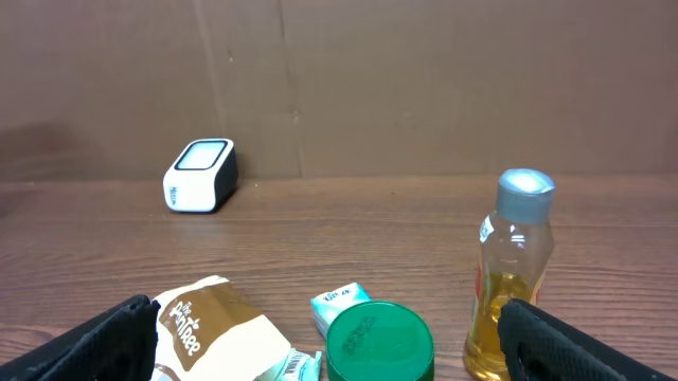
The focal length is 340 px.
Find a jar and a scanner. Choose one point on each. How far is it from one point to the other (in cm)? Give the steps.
Jar: pixel (378, 341), depth ≈ 20.8 cm
Scanner: pixel (199, 176), depth ≈ 53.4 cm
Offset across the image ≈ 26.3 cm
Depth offset = 53.4 − 20.8 = 32.6 cm
Straight-line distance = √(offset across the image² + depth offset²) = √(26.3² + 32.6²) = 41.9 cm
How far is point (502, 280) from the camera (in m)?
0.226
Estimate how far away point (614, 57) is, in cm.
49.5
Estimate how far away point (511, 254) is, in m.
0.218
